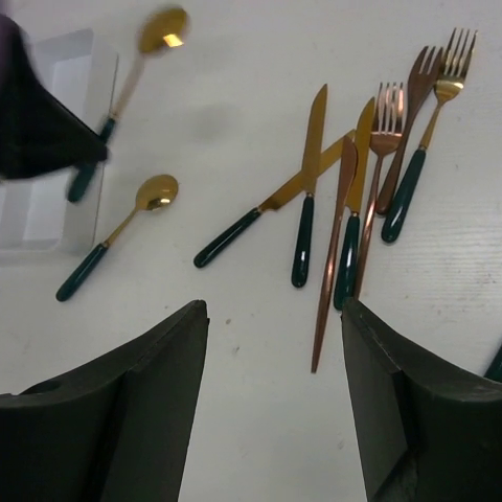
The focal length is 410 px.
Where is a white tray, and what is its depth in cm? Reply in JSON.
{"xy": [16, 220], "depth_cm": 48.2}
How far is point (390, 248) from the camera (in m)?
0.348
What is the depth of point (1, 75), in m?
0.238
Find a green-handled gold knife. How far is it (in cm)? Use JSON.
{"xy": [318, 112], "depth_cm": 39.5}
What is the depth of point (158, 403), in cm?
9.2
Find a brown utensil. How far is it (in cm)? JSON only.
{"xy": [425, 72], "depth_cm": 36.6}
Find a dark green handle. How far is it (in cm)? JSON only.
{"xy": [67, 290], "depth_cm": 44.2}
